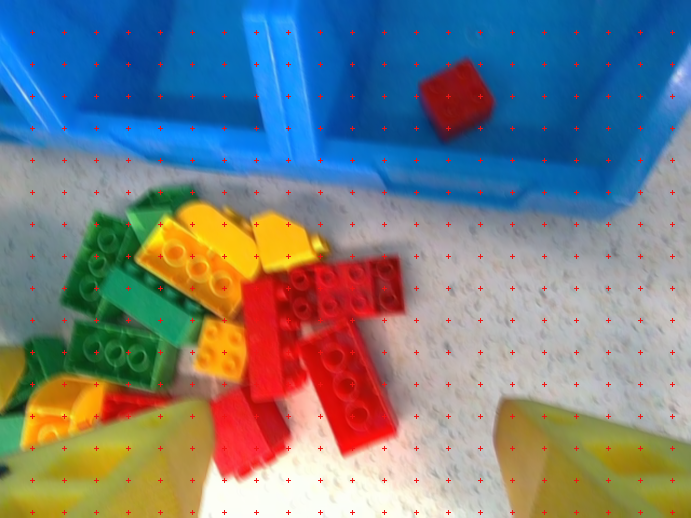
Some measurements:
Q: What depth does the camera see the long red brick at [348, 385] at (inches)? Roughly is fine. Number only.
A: 9
